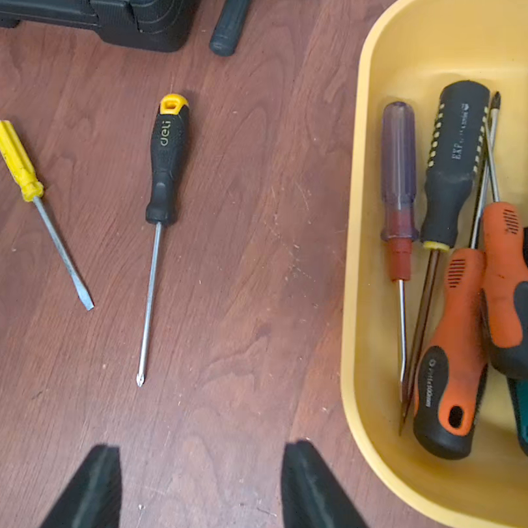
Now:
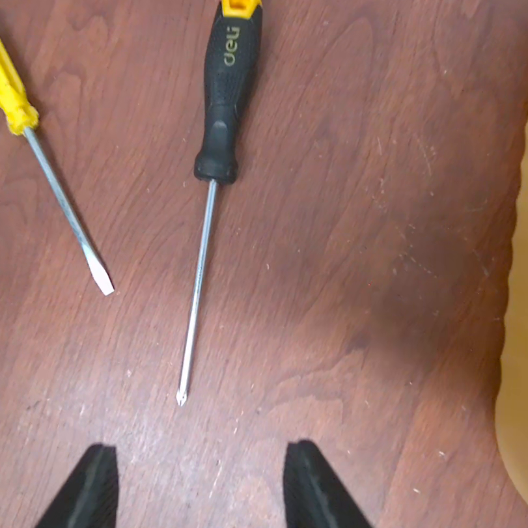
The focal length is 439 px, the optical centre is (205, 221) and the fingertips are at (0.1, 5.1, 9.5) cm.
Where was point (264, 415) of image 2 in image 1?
[199, 390]
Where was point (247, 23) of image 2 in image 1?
[175, 118]
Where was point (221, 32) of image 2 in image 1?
[159, 125]
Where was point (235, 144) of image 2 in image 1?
[173, 197]
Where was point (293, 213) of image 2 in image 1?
[216, 243]
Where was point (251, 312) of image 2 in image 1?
[189, 315]
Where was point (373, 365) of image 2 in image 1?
[274, 347]
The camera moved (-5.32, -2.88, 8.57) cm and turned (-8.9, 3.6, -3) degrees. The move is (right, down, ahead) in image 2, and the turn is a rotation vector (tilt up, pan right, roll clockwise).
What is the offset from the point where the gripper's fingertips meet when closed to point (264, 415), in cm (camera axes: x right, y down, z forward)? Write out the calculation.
In image 1: (199, 390)
Lens distortion: small
Corrected for the turn = (199, 390) rotated by (8.9, -3.6, 3) degrees = (165, 315)
Disparity in y = 315 − 415 = -100 px
Pixels from centre = 315 − 221 = 94 px
Depth = (focal length × move down − pixels from centre × move ahead) / disparity = (439 × (-2.88) − 94 × 8.57) / (-100) = (-1264.32 − 805.58) / (-100) = -2069.9 / (-100) = 20.7 cm
Right of the camera ≈ 2.8 cm
Down from the camera ≈ 8.6 cm
Offset = (right, down, depth) − fingertips = (2.8, 8.6, 20.7) − (0.1, 5.1, 9.5) = (2.7, 3.5, 11.2) cm
Between the fingers? no
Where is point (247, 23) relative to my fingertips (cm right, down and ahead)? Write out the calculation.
In image 1: (175, 118)
Lens distortion: small
Corrected for the turn = (175, 118) rotated by (8.9, -3.6, 3) degrees = (152, 40)
Disparity in x = 152 − 247 = -95 px
Pixels from centre = 152 − 205 = -53 px
Depth = (focal length × move right − pixels from centre × move ahead) / disparity = (439 × (-5.32) − (-53) × 8.57) / (-95) = (-2335.48 − (-454.21)) / (-95) = -1881.27 / (-95) = 19.8 cm
Right of the camera ≈ 1.9 cm
Down from the camera ≈ -8.4 cm
Offset = (right, down, depth) − fingertips = (1.9, -8.4, 19.8) − (0.1, 5.1, 9.5) = (1.8, -13.5, 10.3) cm
Between the fingers? no
